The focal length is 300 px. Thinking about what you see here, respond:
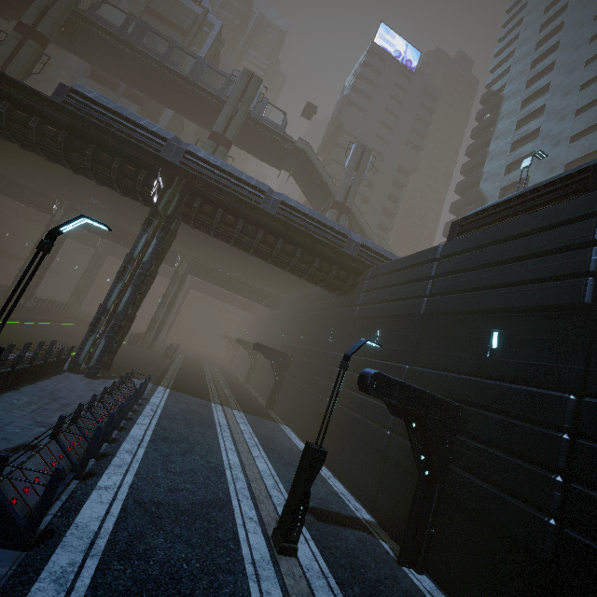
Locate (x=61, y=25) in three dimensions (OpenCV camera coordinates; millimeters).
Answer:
(-20504, -23566, 25781)

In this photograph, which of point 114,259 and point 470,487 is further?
point 114,259

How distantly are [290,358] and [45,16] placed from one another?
117ft

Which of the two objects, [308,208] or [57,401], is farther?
[308,208]

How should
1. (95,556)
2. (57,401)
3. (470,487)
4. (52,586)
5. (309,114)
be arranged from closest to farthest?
(52,586) < (95,556) < (470,487) < (57,401) < (309,114)

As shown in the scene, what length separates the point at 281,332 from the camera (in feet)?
112

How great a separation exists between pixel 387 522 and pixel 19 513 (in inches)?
422

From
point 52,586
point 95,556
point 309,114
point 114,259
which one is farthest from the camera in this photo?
point 114,259

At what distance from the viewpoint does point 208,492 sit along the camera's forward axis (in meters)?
8.66

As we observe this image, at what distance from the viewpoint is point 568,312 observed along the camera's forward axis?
26.8 ft

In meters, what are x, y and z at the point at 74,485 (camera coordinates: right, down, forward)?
(-5.08, 4.23, 6.76)

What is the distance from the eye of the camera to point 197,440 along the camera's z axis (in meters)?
12.3

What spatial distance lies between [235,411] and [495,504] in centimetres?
1572

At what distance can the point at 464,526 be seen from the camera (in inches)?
330

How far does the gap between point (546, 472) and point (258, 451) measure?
35.4 ft

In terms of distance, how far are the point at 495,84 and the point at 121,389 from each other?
181ft

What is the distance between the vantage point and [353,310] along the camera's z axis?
19.5m

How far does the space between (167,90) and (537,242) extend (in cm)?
3694

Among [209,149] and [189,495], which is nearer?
[189,495]

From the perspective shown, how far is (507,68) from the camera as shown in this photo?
39.7 meters

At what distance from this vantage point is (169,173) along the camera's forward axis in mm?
17516

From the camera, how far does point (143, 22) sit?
29.6 m

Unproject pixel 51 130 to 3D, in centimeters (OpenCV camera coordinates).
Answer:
(-1268, -865, 1534)
